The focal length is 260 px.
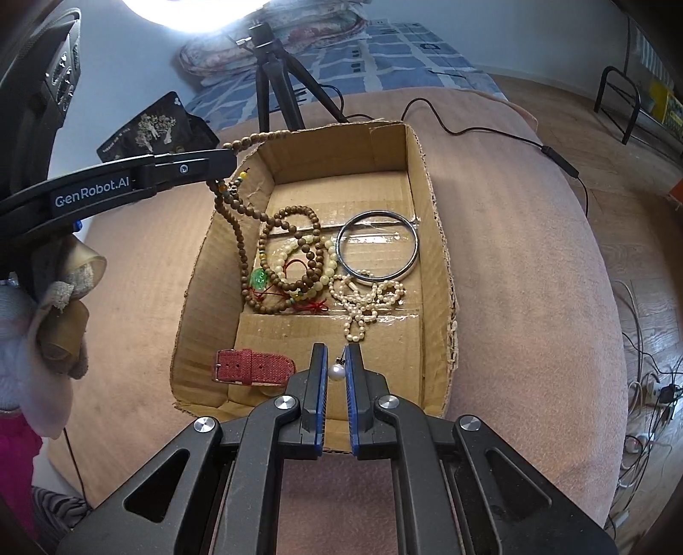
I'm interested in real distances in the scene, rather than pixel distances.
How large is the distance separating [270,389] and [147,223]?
1.224 ft

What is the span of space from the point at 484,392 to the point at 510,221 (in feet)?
0.52

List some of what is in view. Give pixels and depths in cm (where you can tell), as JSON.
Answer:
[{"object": "tan ribbed blanket", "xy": [521, 265], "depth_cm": 18.5}, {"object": "box floor", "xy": [295, 252], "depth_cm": 23.9}, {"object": "open brown cardboard box", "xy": [440, 273], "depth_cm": 14.6}, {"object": "round silver metal bangle", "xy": [378, 243]}, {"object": "black cable", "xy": [512, 136]}, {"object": "small white pearl stud earring", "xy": [336, 370], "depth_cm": 11.5}]

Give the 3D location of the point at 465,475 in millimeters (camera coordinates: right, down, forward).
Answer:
(33, 48, 47)

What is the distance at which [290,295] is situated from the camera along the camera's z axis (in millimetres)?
215

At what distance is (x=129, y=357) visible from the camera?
245 mm

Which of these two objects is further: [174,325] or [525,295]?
[174,325]

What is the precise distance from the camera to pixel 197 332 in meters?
0.18

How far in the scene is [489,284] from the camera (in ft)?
0.61

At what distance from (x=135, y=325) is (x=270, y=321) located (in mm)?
212

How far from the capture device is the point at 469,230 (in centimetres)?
21.1

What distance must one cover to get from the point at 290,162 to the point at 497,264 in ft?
0.76

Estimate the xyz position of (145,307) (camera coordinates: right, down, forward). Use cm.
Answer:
(-24.2, 3.0, 27.1)

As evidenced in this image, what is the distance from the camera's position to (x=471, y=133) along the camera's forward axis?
0.27 m

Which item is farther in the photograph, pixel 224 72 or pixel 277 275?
pixel 224 72

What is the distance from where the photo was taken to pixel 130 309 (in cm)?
28.0

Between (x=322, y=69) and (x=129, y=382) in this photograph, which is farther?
(x=322, y=69)

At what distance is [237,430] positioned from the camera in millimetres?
65
